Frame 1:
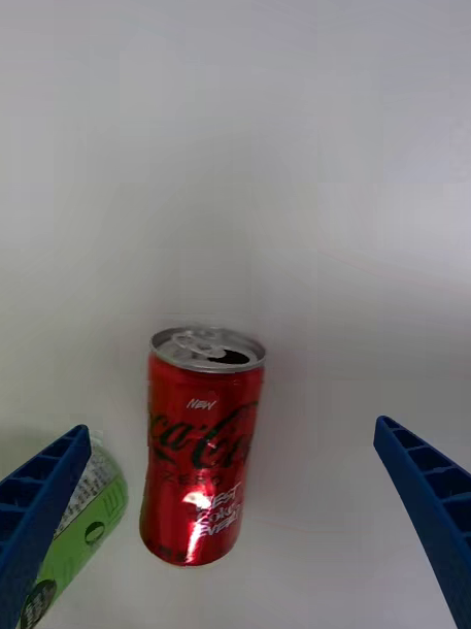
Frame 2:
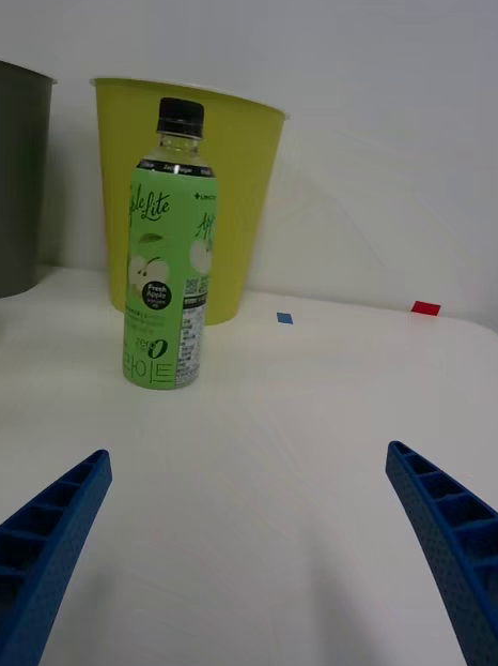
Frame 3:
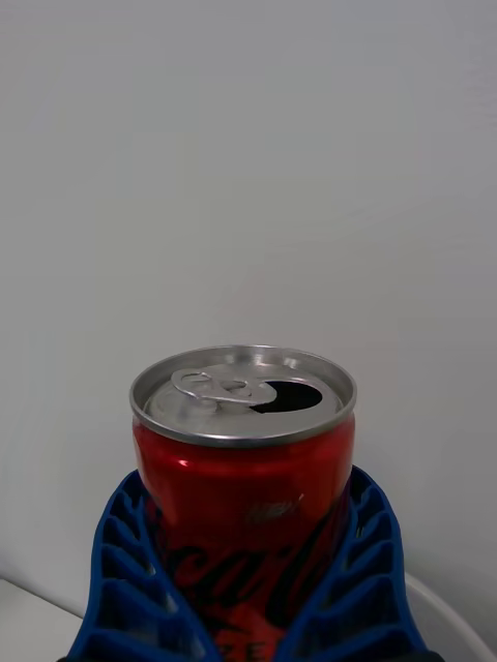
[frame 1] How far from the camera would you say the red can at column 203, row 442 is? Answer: 166mm
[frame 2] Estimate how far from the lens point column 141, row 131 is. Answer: 379mm
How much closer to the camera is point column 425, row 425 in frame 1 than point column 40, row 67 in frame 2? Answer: 325mm
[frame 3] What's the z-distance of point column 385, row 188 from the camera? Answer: 180mm
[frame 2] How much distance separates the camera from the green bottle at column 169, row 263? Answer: 293mm
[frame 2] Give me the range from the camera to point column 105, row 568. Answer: 188mm
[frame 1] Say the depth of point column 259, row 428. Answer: 216mm
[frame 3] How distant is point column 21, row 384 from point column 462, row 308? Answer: 336mm
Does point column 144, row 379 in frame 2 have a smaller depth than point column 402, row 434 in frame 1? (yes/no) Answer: no
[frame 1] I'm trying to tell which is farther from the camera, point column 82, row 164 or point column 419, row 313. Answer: point column 82, row 164
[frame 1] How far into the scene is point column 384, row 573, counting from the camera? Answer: 213mm
